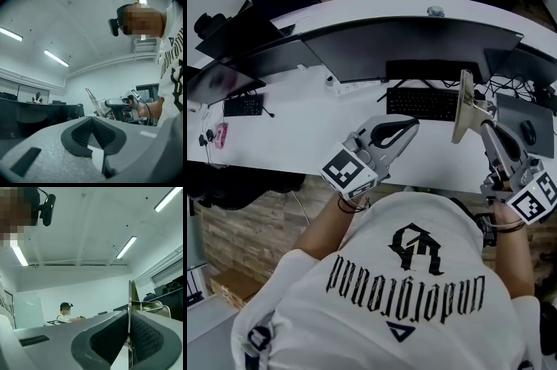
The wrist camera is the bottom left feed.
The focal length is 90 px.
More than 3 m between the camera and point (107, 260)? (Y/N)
Y.
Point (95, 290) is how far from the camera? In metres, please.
3.927
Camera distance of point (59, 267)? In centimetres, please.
403.6
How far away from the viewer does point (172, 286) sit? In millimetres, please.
2018
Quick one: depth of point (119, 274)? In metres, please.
4.597
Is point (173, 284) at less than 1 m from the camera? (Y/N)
N.
